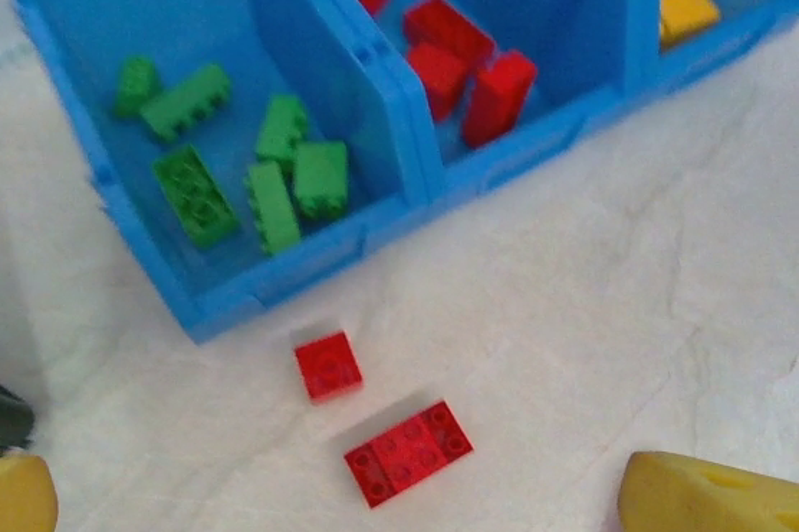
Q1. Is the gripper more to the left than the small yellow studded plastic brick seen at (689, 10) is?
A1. yes

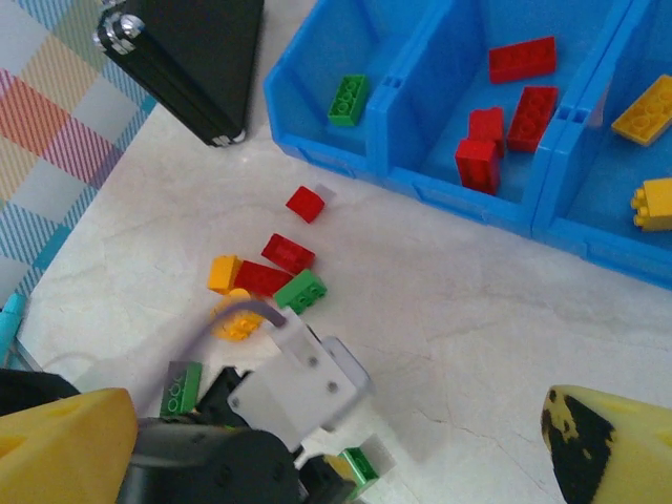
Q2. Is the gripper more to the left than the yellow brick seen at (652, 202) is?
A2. yes

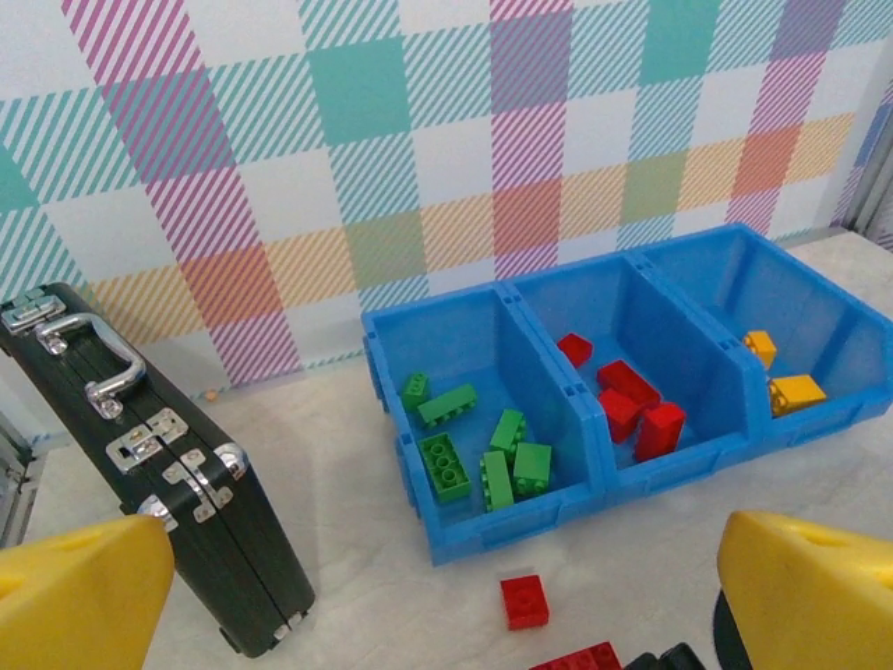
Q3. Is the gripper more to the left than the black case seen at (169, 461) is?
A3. no

